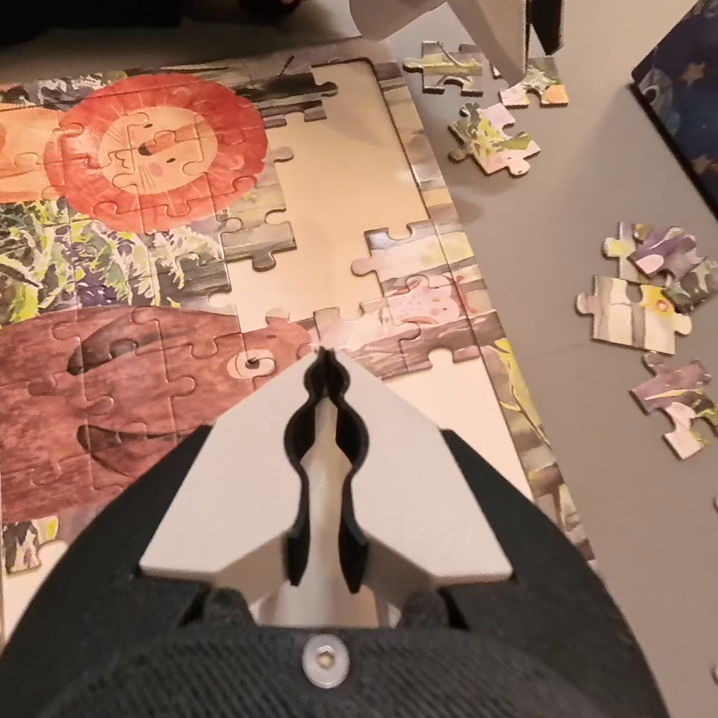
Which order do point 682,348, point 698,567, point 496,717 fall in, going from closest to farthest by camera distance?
point 496,717 → point 698,567 → point 682,348

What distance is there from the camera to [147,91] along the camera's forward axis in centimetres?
19.7

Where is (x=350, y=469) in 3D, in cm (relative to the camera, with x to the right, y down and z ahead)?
(-0.4, 4.2, 14.5)

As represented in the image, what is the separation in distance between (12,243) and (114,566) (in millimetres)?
170

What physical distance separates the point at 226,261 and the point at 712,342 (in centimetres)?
21.0

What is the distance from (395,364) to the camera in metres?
0.162

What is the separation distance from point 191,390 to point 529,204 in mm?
174

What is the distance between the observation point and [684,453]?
0.532 ft

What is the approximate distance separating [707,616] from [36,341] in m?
0.268

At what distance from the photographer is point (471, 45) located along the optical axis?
23.1 centimetres

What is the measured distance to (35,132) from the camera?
18.1 cm

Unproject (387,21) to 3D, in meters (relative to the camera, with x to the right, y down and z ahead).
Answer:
(0.010, -0.136, 0.174)

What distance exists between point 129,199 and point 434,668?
20.2 centimetres

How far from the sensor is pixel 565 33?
0.792 feet

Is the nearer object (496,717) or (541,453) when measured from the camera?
(496,717)

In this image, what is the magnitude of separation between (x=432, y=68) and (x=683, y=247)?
0.492 ft

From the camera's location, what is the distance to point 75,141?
0.182 m

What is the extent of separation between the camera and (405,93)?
213 millimetres

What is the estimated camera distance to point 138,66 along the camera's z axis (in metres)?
0.201

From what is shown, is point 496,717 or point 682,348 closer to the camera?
point 496,717

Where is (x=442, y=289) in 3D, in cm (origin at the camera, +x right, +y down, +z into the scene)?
(3.5, -2.9, 17.7)

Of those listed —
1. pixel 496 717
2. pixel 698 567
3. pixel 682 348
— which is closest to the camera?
pixel 496 717
